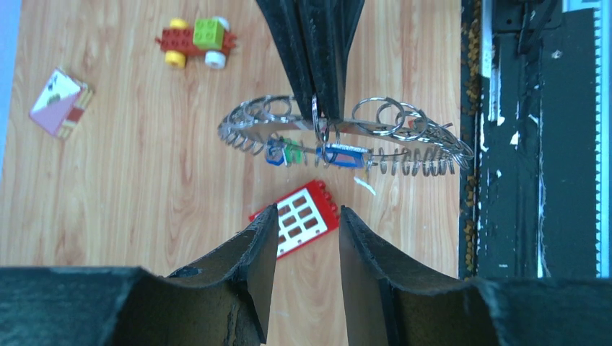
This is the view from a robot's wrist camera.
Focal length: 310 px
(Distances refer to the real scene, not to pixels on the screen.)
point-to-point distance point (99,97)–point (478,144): 55 centimetres
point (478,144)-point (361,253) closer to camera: point (361,253)
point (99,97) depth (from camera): 48 centimetres
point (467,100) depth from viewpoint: 38 centimetres
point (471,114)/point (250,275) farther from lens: point (471,114)
